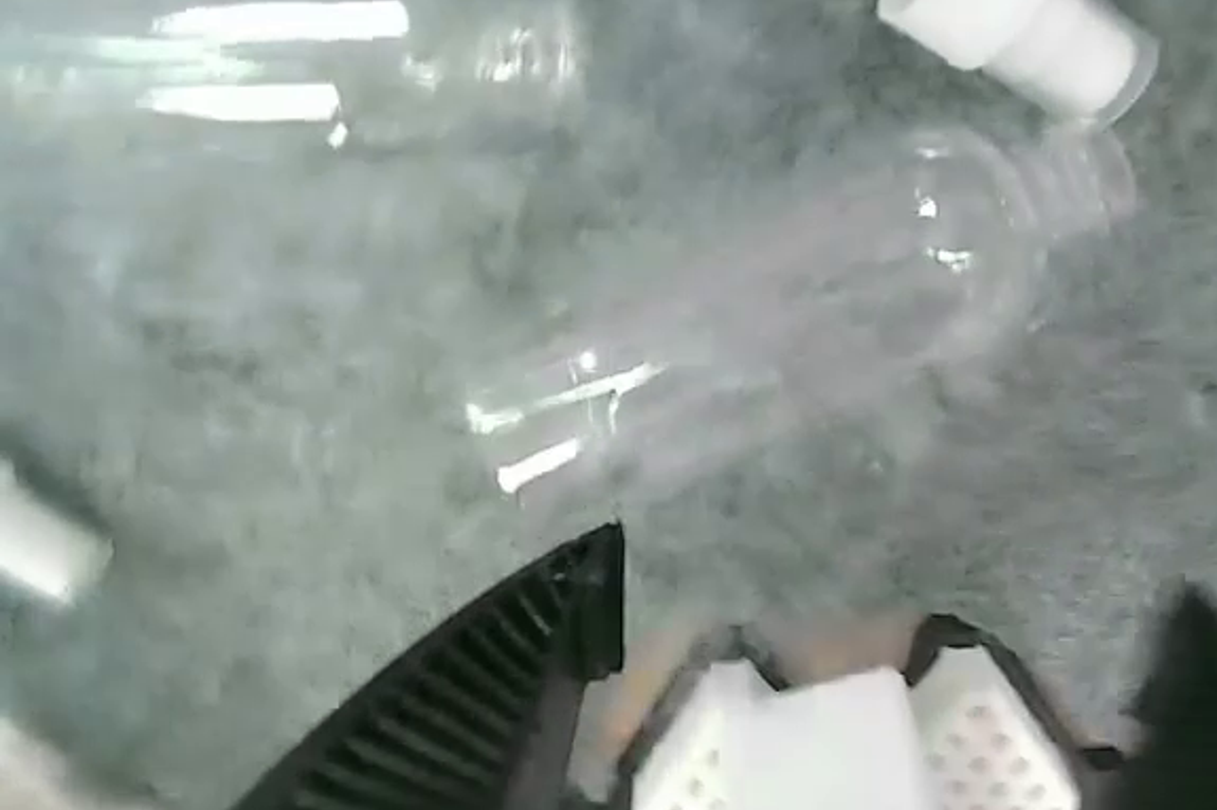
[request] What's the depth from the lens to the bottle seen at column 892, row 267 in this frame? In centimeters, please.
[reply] 18.4cm
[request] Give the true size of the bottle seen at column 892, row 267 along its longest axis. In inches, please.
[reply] 5.4in
